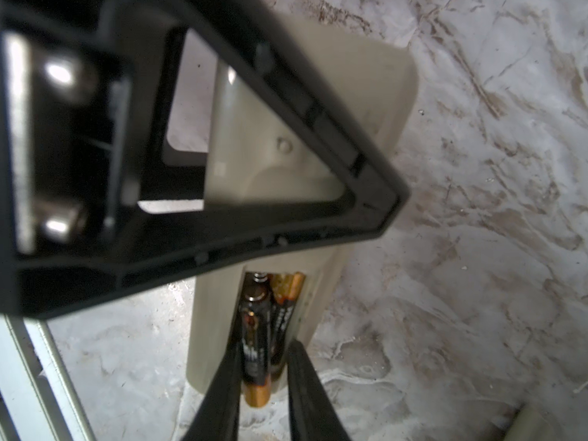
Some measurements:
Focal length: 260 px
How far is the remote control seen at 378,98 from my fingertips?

8.6 cm

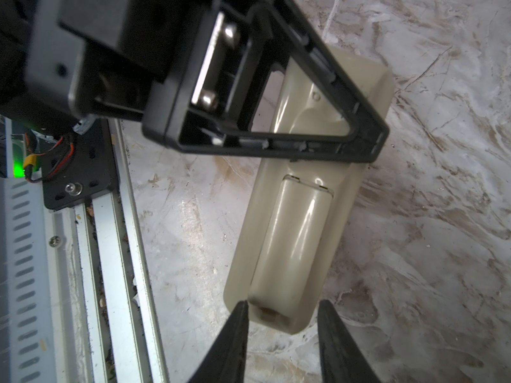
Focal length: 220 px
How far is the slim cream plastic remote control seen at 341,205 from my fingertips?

5.2 cm

